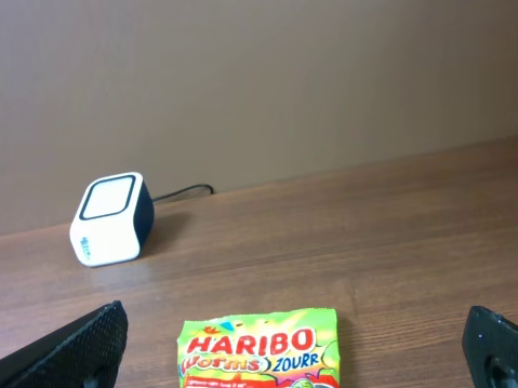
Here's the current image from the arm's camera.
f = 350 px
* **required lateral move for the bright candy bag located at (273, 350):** left
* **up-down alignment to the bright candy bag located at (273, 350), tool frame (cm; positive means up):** -16.0
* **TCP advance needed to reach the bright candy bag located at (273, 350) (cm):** 13.1
